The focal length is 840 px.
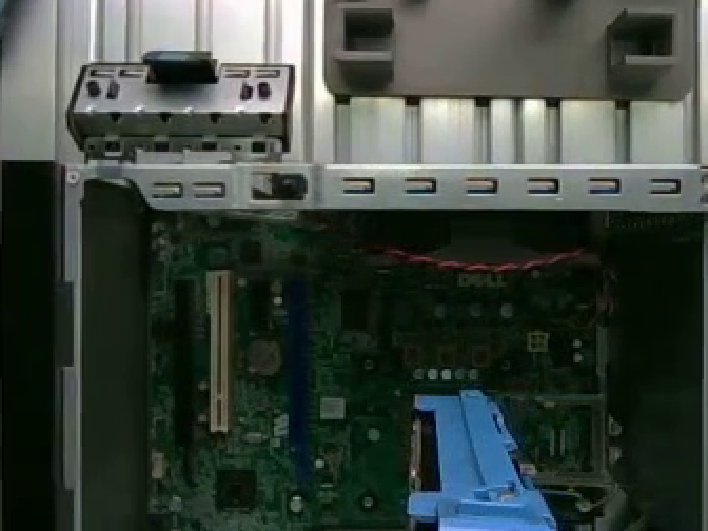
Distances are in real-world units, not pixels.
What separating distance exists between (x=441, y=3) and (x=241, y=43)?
0.115 m

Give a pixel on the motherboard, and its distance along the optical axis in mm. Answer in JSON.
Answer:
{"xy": [359, 374], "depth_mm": 458}

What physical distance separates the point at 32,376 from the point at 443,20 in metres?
0.287

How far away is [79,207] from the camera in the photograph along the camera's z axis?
0.312 m

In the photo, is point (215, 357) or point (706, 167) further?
point (215, 357)

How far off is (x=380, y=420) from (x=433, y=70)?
19.6cm

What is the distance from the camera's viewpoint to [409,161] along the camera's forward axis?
471mm

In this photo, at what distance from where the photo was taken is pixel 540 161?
46.5 centimetres

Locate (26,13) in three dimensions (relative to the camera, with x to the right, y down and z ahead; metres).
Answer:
(-0.184, -0.142, 0.482)

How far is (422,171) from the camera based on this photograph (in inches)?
11.77

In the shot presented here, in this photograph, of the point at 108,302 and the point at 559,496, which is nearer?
the point at 108,302

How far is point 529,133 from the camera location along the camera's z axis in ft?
1.527

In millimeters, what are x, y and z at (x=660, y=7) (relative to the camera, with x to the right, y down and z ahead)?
(159, -134, 419)

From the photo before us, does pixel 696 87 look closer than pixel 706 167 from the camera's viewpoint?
No

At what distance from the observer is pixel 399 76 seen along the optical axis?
0.464 m

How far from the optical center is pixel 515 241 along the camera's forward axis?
434 millimetres

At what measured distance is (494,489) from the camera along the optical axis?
0.148m

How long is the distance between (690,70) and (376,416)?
26.2 cm
